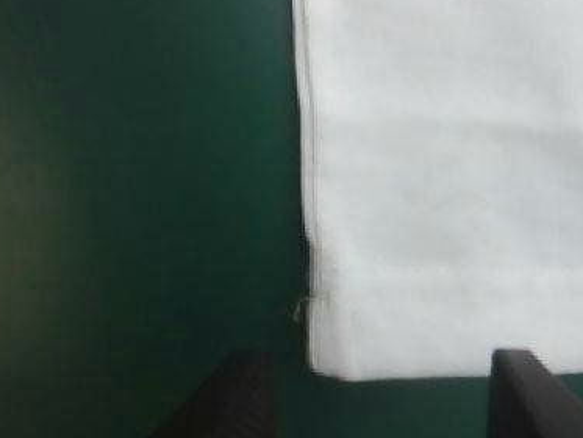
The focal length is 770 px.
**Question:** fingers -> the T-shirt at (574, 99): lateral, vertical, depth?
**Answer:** Move 4.4 centimetres to the right, 3.0 centimetres up and 7.6 centimetres forward.

